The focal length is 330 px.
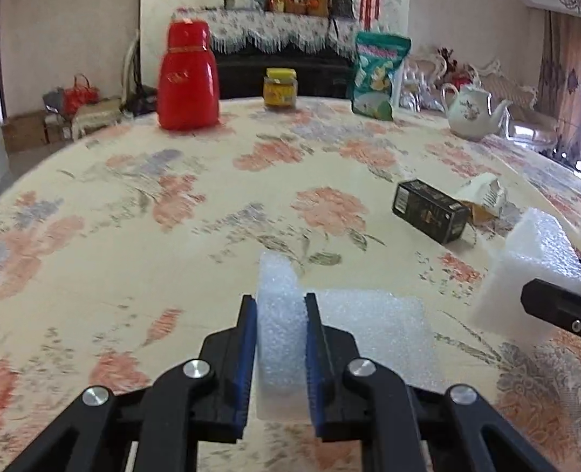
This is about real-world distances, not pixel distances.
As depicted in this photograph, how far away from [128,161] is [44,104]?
3823 millimetres

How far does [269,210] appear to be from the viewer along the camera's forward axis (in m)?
0.372

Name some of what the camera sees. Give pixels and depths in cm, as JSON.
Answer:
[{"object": "black box", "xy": [430, 212], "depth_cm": 33.8}, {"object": "crumpled paper carton", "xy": [484, 193], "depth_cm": 36.2}, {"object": "yellow-lidded jar", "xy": [280, 88], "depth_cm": 79.4}, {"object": "flowered tablecloth", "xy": [173, 247], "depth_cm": 29.7}, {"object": "green snack bag", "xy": [378, 77], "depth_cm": 78.3}, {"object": "white teapot", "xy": [476, 113], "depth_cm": 72.9}]

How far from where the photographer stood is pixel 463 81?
3156mm

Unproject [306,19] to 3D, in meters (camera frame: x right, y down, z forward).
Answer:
(0.142, -1.721, 2.256)

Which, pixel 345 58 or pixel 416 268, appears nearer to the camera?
pixel 416 268

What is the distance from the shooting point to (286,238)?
325 millimetres

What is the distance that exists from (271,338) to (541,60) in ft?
20.916

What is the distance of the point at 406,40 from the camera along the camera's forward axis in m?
0.723

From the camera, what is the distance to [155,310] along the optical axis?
22.8 cm

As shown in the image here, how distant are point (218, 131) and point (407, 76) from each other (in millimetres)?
3015

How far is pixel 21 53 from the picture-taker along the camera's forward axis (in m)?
2.440

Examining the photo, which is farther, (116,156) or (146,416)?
(116,156)

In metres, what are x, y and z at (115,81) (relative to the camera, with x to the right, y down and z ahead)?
(-2.018, -1.772, 3.162)

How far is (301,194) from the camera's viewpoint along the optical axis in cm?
41.2

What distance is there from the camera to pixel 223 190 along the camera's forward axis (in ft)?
1.336

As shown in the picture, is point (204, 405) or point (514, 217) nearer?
point (204, 405)

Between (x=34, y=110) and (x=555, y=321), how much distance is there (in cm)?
444.6
